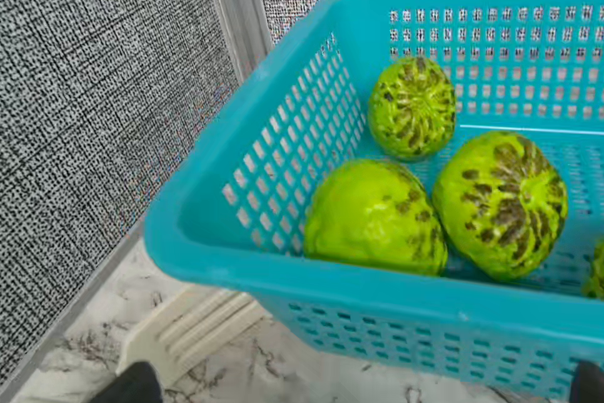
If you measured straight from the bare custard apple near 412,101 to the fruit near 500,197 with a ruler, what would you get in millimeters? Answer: 101 mm
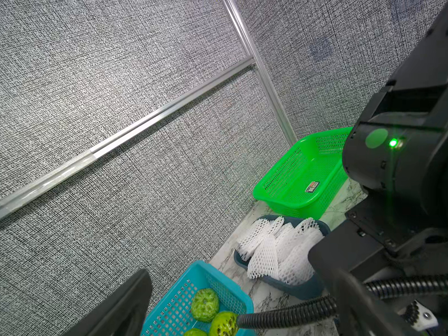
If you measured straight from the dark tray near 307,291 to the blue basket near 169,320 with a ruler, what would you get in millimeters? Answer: 337 mm
